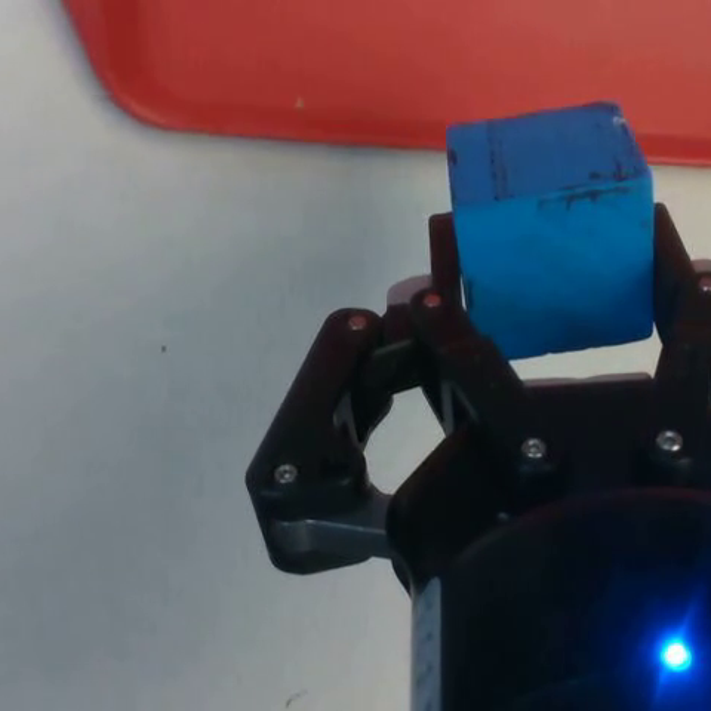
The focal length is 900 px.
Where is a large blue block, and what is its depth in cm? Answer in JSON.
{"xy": [551, 225], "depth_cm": 19.3}
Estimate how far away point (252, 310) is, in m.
0.397
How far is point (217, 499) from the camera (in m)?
0.441
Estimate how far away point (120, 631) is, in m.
0.471
